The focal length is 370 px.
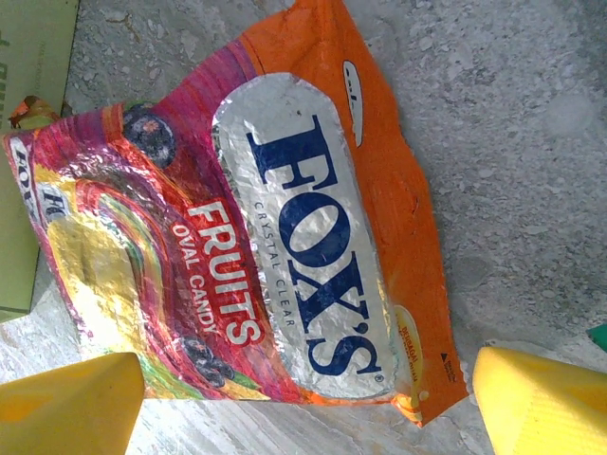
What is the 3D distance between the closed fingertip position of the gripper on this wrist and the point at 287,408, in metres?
0.07

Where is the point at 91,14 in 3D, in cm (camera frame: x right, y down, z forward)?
(-9.6, -9.6, 16.5)

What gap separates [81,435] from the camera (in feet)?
0.23

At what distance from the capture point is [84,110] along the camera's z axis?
0.17 m

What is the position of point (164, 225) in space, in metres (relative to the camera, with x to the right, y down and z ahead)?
(-0.040, -0.001, 0.106)

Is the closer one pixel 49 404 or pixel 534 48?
pixel 49 404

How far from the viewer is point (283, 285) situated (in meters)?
0.11

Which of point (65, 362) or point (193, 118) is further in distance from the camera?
point (65, 362)

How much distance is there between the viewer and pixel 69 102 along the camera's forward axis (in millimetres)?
177

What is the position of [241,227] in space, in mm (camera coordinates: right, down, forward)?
(-18, 0, 104)

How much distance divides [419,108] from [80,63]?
156 mm

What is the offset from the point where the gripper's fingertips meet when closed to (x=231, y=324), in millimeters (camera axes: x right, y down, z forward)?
(-23, -6, 18)

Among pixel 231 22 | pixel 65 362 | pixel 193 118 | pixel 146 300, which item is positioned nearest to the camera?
pixel 193 118

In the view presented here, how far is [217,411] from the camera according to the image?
16.7cm

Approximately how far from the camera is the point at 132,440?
7.49 inches

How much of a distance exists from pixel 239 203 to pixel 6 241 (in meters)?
0.15

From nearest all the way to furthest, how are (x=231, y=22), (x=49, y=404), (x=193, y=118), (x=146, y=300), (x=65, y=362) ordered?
(x=49, y=404), (x=193, y=118), (x=146, y=300), (x=231, y=22), (x=65, y=362)

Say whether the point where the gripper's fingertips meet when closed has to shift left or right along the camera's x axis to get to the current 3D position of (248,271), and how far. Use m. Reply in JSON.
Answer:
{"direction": "left", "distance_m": 0.017}

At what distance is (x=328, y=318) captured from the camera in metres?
0.10

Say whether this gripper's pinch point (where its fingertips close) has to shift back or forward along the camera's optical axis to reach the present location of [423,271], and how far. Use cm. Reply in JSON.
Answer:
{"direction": "forward", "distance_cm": 2.0}

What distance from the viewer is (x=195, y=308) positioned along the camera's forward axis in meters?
0.11

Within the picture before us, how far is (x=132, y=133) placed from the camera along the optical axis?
0.310 feet

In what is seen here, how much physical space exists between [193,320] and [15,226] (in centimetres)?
12.8

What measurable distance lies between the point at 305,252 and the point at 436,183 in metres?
0.05

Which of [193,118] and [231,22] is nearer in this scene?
[193,118]

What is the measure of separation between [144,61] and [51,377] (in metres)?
0.13

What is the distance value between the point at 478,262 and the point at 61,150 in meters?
0.13
